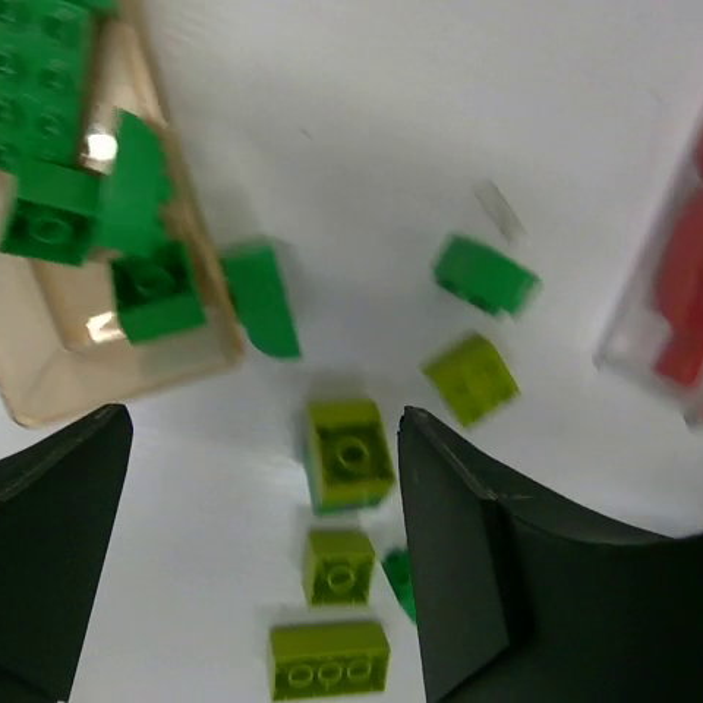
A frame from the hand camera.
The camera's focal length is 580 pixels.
Q: Does the curved dark green lego seen at (251, 264) lie within 4.5cm of the gripper's line of approach? Write 1 for yes and 0 for no.
A: 1
Q: Toward which side edge of the image should the green square brick seen at (339, 555) be moved to line up with the gripper?
A: left
Q: Does the green square brick seen at (339, 555) need to move down or up in the image so that it reaches the curved dark green lego seen at (251, 264)?
A: up
